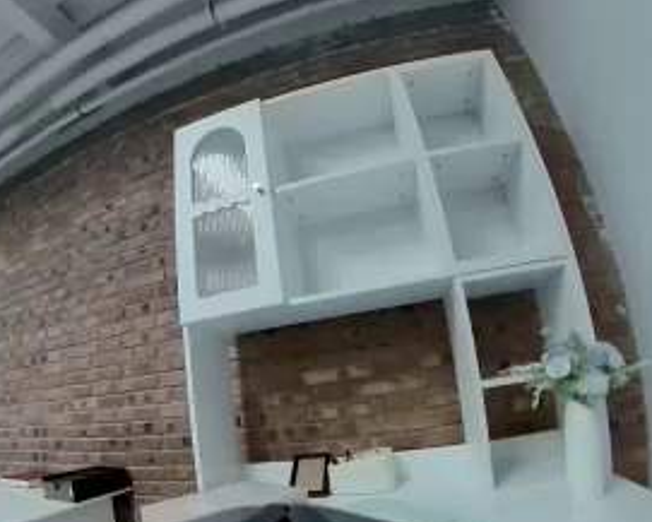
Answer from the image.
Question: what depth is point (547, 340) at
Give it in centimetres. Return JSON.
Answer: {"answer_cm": 93.0}

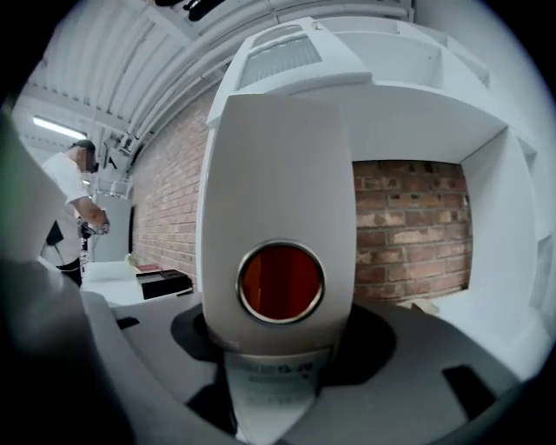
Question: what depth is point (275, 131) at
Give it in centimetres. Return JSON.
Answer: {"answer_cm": 6.5}

